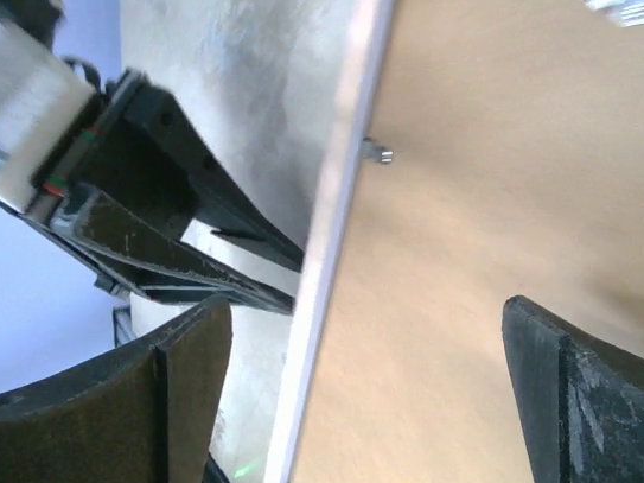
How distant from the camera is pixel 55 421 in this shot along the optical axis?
7.0 cm

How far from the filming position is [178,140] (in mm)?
240

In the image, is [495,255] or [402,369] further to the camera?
[402,369]

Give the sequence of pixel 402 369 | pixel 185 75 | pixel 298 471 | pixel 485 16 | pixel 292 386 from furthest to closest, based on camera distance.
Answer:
pixel 185 75, pixel 298 471, pixel 292 386, pixel 402 369, pixel 485 16

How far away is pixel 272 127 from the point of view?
0.310 m

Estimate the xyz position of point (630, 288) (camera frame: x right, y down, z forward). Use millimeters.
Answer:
(93, 14, 146)

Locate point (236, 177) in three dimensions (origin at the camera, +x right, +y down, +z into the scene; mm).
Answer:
(-57, -43, 356)

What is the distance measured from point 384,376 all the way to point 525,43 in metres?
0.158

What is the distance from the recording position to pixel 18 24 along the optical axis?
0.173 meters

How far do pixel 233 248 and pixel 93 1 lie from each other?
1.062 feet

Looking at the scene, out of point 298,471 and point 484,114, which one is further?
point 298,471

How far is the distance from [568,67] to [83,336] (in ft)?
2.185

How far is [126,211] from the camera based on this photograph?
22.5 cm

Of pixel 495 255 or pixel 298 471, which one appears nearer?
pixel 495 255

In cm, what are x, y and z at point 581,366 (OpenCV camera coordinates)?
(4.8, 2.3, 9.0)

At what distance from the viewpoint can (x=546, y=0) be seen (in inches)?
6.10

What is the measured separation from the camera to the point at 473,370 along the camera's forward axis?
0.660 ft

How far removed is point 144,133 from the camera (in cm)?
23.3

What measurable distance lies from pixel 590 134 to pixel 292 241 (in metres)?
0.191

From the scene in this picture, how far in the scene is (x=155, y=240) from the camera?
238 millimetres

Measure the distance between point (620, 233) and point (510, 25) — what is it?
77 mm

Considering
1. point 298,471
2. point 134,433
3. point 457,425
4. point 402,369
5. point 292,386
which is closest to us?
point 134,433

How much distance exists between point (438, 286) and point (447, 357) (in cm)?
3.1
